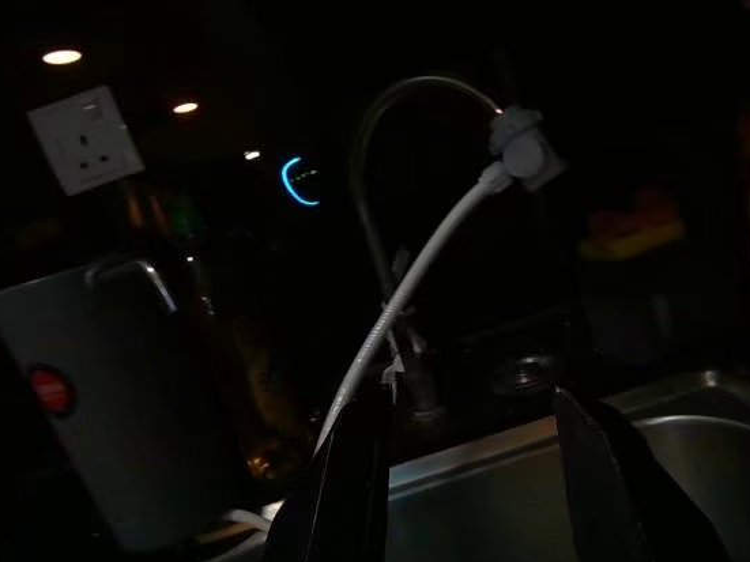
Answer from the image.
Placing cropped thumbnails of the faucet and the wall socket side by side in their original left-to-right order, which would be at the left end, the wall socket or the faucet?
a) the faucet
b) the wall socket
b
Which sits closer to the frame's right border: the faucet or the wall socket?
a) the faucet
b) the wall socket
a
